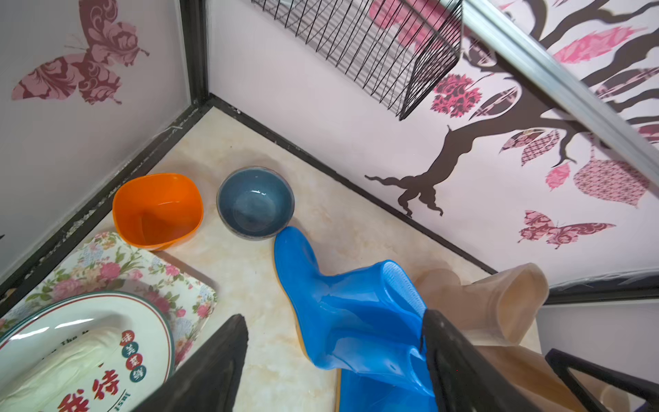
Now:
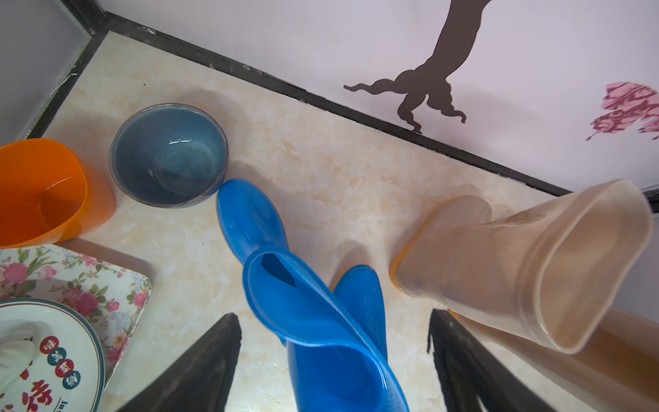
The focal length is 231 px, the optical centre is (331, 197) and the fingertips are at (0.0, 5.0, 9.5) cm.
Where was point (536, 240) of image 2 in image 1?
[491, 293]
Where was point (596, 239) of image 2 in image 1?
[522, 295]
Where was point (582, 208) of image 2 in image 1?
[513, 274]
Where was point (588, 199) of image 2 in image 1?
[517, 271]
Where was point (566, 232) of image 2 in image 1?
[506, 285]
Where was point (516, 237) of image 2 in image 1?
[479, 290]
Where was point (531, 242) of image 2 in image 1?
[489, 294]
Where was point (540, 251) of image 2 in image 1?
[494, 299]
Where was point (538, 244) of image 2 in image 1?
[493, 295]
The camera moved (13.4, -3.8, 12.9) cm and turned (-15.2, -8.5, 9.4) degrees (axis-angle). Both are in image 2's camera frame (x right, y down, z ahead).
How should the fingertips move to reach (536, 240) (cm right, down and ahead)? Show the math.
Match in image 1: (491, 293)
Lens distortion: small, but non-square pixels can throw off triangulation
Depth by eye: about 17.9 cm
Right of the camera: about 16.0 cm
Down from the camera: about 3.2 cm
Offset = (right, down, depth) - fingertips = (16.0, 3.2, 17.9) - (0.0, 5.0, 9.5) = (16.0, -1.8, 8.4) cm
Between the fingers? no
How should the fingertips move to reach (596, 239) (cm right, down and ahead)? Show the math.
Match in image 1: (522, 295)
Lens distortion: small, but non-square pixels can throw off triangulation
Depth by eye: about 20.0 cm
Right of the camera: about 23.0 cm
Down from the camera: about 3.4 cm
Offset = (right, down, depth) - fingertips = (23.0, 3.4, 20.0) - (0.0, 5.0, 9.5) = (23.0, -1.6, 10.5) cm
Between the fingers? no
